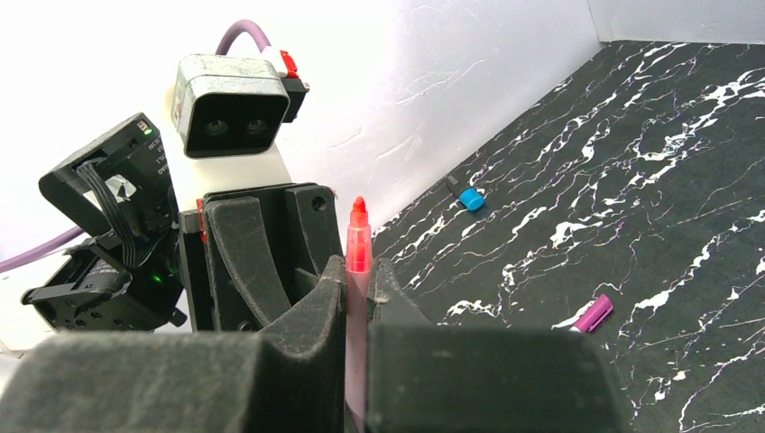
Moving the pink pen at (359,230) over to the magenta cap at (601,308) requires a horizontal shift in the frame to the right.
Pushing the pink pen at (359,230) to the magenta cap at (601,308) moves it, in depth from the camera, farther
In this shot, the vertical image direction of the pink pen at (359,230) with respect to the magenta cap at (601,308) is up.
